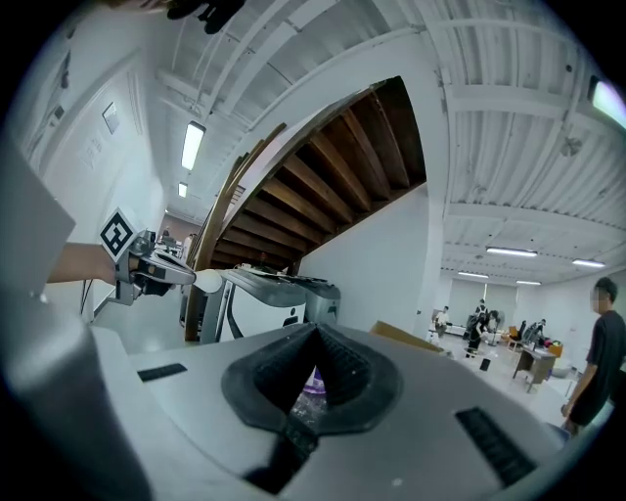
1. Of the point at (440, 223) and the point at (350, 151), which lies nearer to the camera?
the point at (350, 151)
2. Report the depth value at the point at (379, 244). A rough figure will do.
166 cm
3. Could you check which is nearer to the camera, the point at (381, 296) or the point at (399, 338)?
the point at (399, 338)
